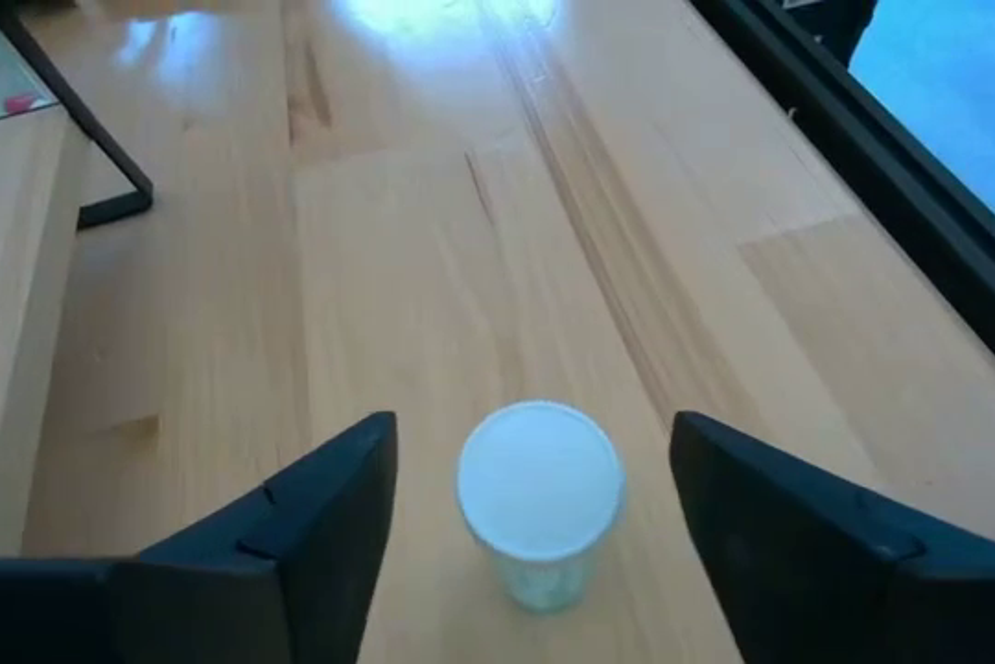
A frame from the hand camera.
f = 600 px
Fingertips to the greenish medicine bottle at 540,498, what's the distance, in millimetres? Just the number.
17
